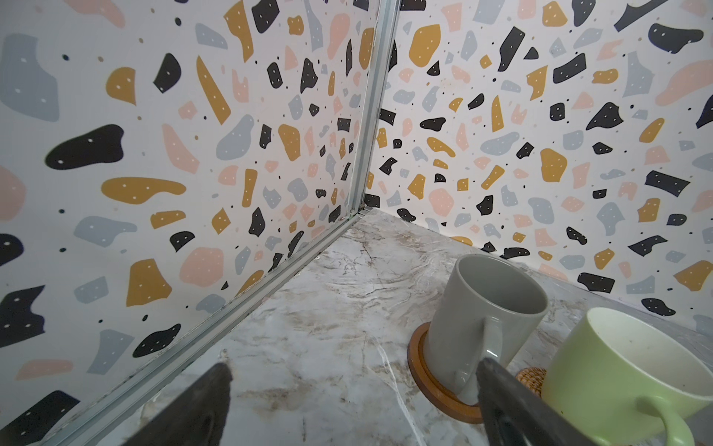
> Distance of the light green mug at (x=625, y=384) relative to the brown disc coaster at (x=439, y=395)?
About 6 inches.
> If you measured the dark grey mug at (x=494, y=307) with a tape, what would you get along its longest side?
About 5 inches.
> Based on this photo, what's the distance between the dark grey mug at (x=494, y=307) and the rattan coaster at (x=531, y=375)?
About 7 inches.
